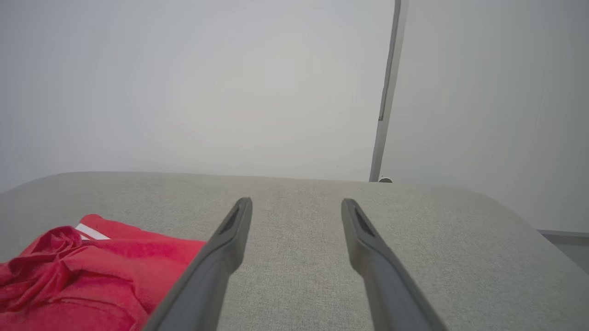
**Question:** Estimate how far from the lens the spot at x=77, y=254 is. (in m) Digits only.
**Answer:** 0.208

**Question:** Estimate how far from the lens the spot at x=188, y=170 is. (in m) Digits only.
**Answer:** 0.776

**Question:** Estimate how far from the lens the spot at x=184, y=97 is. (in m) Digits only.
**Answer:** 0.666

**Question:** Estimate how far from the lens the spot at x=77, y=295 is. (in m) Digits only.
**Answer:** 0.189

